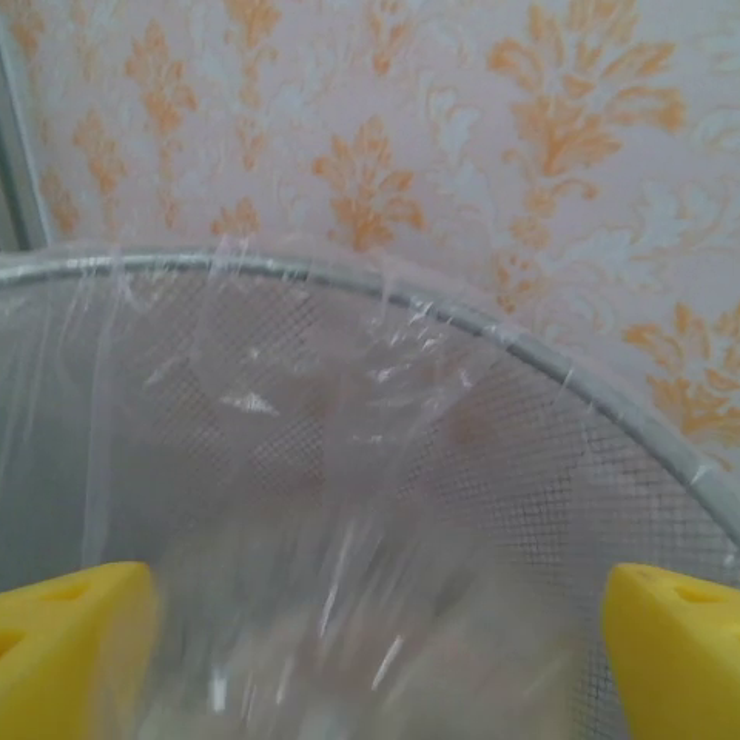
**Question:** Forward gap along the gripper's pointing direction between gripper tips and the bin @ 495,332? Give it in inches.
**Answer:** 3.9 inches

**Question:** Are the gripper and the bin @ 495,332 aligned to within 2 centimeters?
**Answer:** No

